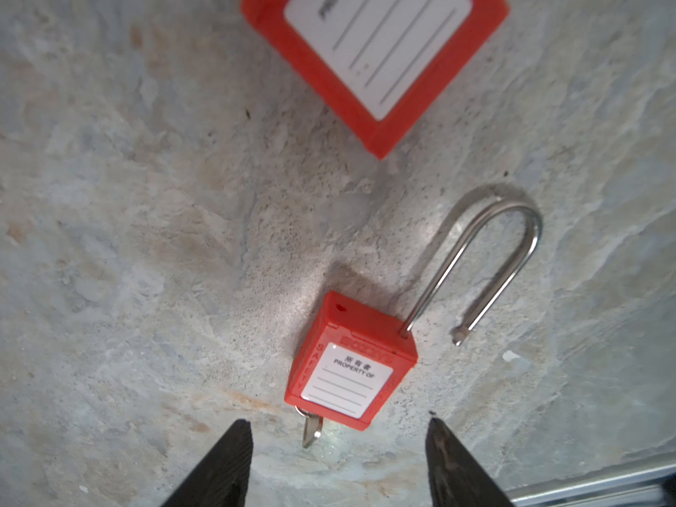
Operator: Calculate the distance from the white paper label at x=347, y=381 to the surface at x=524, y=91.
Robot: approximately 10.6 cm
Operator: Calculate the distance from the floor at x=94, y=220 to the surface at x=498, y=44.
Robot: approximately 14.7 cm
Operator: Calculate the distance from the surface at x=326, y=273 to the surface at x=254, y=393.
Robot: approximately 7.9 cm
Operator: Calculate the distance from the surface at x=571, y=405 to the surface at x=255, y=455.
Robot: approximately 17.4 cm
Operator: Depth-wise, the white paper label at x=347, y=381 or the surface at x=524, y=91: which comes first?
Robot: the surface at x=524, y=91
